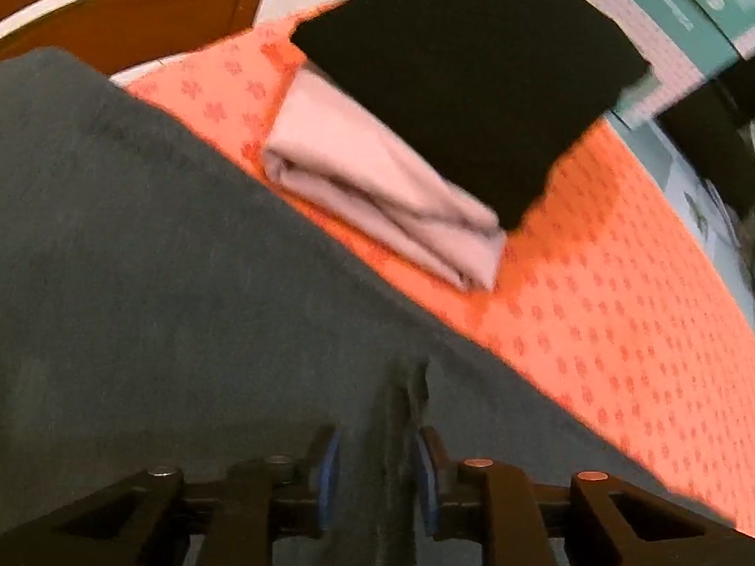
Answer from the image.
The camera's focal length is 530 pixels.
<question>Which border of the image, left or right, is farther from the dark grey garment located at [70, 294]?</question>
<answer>Right</answer>
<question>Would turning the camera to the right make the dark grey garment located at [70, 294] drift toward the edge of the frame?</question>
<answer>Yes</answer>
